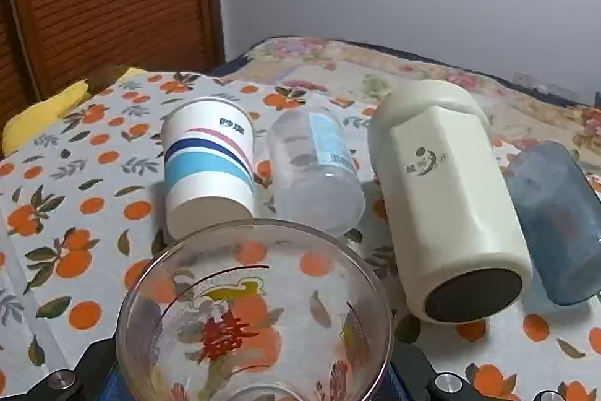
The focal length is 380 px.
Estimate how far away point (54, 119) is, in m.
0.553
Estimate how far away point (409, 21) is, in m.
1.731
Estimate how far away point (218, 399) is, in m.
0.127
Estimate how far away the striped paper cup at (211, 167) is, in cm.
23.4
